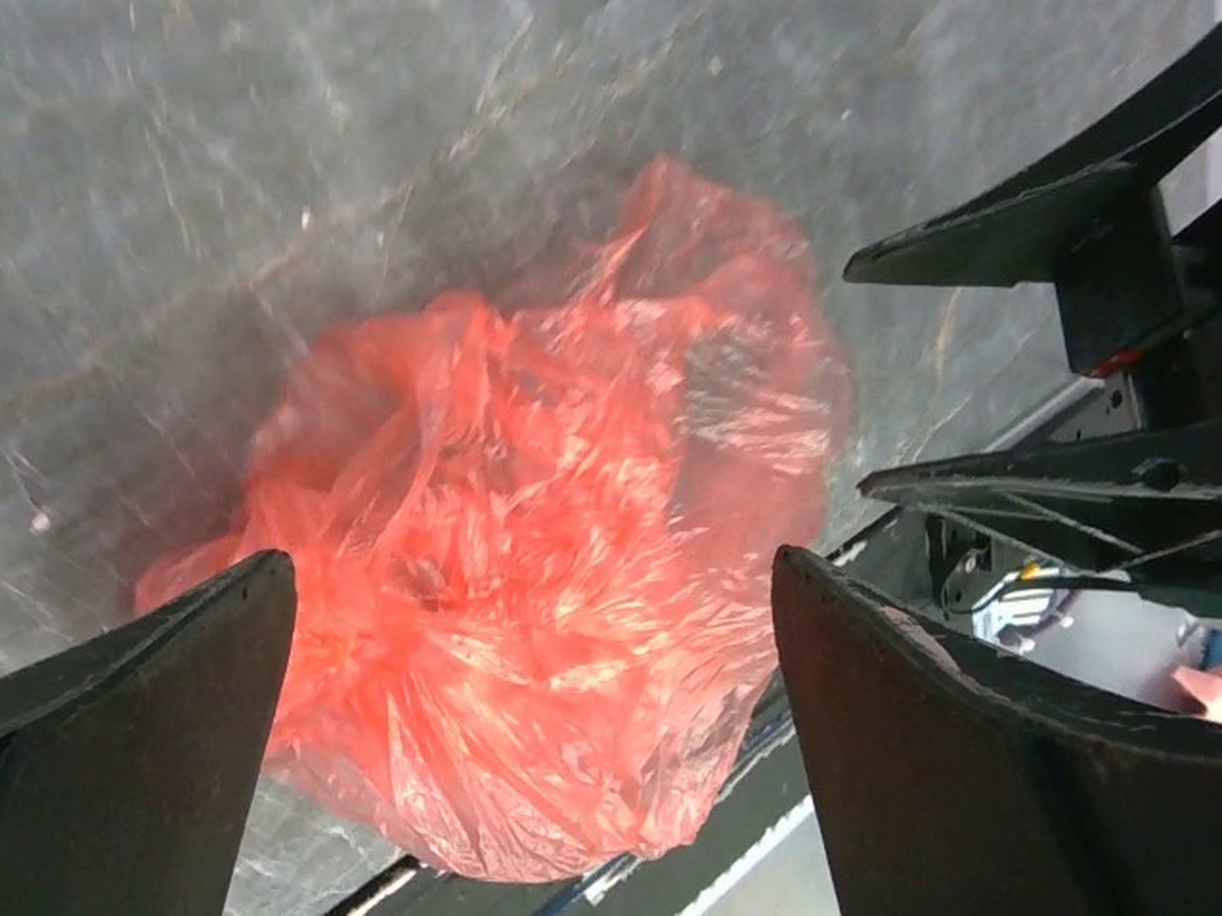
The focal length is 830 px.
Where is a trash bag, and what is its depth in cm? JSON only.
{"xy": [534, 482], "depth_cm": 22.0}
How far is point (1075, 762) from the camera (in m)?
0.064
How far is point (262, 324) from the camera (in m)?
0.229
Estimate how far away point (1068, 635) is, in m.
0.575
